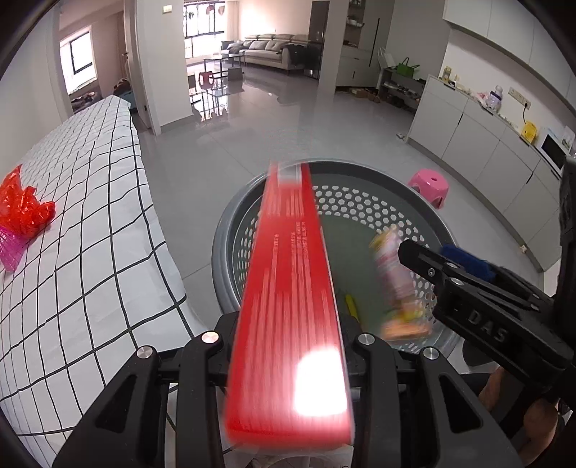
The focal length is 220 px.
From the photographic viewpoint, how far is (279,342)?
68 millimetres

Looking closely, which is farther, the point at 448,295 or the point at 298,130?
the point at 298,130

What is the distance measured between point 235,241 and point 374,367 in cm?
17.2

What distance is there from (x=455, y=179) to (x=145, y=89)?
3.084m

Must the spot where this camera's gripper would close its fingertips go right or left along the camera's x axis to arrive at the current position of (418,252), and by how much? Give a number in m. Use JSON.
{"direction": "right", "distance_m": 0.091}

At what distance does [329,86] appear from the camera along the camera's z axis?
2.738m

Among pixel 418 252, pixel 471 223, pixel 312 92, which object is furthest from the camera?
pixel 312 92

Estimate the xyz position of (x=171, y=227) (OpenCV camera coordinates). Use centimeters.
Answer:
(-63.5, -7.3, 108.5)

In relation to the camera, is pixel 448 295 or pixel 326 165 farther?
pixel 326 165

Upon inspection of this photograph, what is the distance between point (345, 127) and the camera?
196.6 centimetres

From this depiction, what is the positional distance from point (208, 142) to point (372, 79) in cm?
315.9

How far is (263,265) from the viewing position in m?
0.095

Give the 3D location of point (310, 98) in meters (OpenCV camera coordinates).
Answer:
(0.290, -1.913, 2.505)

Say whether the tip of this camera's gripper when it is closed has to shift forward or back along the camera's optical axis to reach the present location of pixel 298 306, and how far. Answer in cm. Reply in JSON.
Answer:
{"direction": "back", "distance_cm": 5.1}

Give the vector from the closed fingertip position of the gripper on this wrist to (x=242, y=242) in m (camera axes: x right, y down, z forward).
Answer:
(-0.048, -0.033, 0.099)

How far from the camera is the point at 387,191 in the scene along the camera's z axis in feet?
0.888

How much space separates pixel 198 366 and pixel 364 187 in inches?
11.09

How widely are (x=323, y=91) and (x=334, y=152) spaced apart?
1966 mm

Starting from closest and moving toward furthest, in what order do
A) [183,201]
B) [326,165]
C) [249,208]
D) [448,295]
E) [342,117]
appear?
1. [448,295]
2. [249,208]
3. [326,165]
4. [183,201]
5. [342,117]

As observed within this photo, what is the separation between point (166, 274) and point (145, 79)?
7.309 ft

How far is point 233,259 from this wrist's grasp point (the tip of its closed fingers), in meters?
0.081

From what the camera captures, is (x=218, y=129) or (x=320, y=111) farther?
(x=320, y=111)

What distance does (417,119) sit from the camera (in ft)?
5.497

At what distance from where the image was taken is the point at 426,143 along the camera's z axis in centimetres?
174.9

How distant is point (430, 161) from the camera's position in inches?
70.12

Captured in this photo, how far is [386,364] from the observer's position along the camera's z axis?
0.061 m

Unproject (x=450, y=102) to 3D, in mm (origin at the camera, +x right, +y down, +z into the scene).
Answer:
(1453, -1246, 1283)
